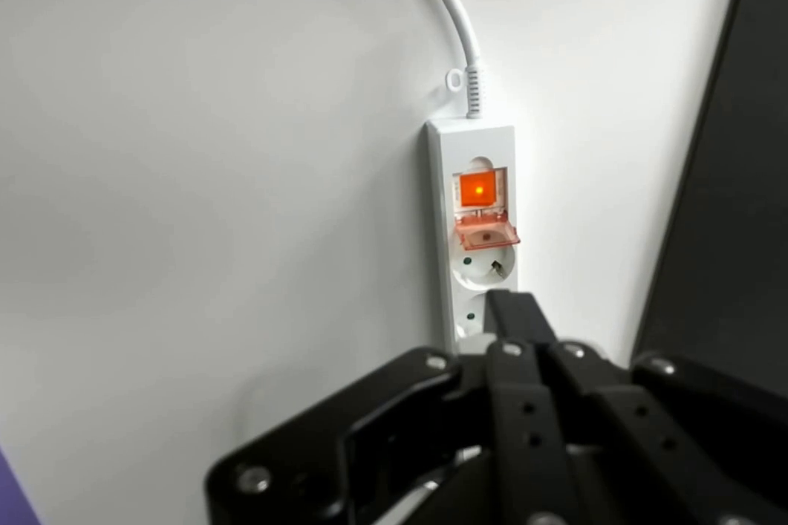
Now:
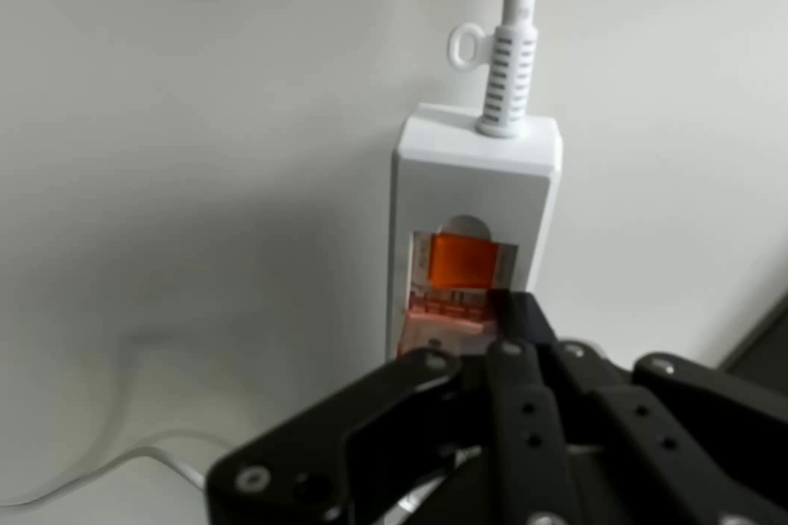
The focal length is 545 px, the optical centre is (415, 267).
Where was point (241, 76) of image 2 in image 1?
[325, 197]
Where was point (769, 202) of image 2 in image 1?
[648, 159]
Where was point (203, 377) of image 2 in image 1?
hidden
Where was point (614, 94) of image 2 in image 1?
[545, 132]
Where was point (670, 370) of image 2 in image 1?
on the gripper
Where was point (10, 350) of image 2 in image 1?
[176, 465]
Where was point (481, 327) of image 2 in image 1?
moved
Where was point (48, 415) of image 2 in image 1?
hidden
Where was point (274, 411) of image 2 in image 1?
hidden
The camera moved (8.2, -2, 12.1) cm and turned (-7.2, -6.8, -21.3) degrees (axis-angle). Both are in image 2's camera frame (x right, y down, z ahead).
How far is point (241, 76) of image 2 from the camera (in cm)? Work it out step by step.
Match in image 1: (325, 197)
Lens distortion: small
With the camera's turn undone = (325, 197) rotated by (7.2, 6.8, 21.3) degrees = (432, 112)
Disparity in x = 432 - 241 = 191 px
Pixels from centre = 432 - 415 = 17 px
Depth = (focal length * move right - pixels from centre * move ahead) / disparity = (545 * 8.2 - 17 * 12.1) / 191 = (4469 - 205.7) / 191 = 4263.3 / 191 = 22.3 cm
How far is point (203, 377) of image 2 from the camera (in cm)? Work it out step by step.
Match in image 1: hidden, so can't triangulate
Depth: about 31.9 cm
